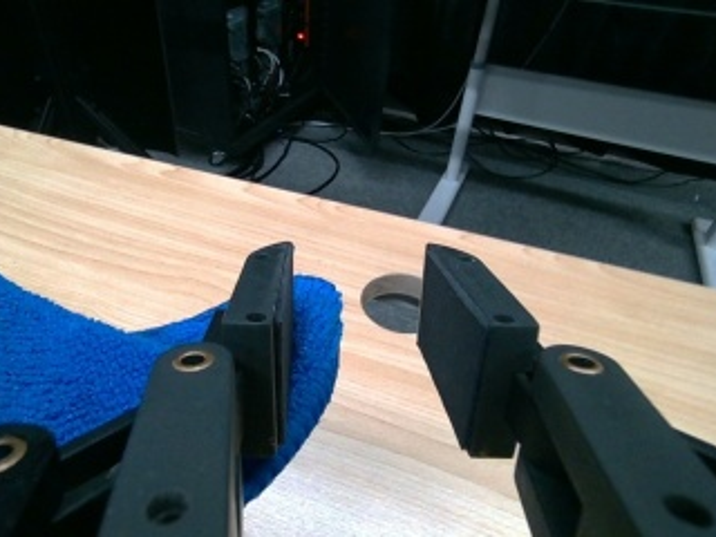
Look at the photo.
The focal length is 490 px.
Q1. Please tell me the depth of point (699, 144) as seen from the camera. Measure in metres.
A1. ~1.34m

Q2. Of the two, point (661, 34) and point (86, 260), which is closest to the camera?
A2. point (86, 260)

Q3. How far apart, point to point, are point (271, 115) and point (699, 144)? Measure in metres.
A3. ~1.26m

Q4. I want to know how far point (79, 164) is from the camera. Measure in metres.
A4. ~0.39m

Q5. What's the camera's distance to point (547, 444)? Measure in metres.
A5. ~0.07m

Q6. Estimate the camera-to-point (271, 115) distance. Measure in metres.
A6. ~1.68m

